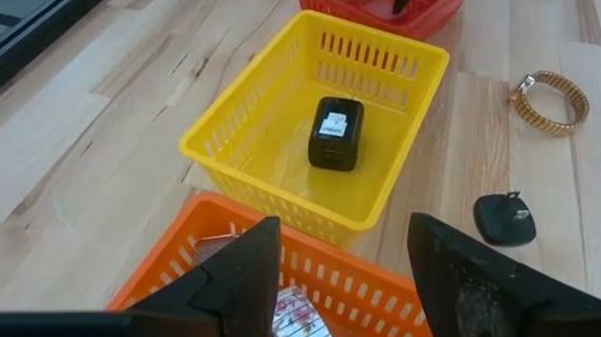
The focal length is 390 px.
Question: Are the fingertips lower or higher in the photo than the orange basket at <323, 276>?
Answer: In the photo, the fingertips appear higher than the orange basket at <323, 276>.

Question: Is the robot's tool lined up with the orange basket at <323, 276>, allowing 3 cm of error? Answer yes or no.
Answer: no

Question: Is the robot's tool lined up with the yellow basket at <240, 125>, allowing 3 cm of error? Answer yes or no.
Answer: no

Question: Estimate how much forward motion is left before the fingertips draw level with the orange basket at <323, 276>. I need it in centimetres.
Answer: It's 6 cm.

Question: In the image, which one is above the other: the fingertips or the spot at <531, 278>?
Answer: The fingertips appear above the spot at <531, 278> in the image.

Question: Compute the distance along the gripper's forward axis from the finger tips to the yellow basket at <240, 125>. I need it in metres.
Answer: Approximately 0.15 m.

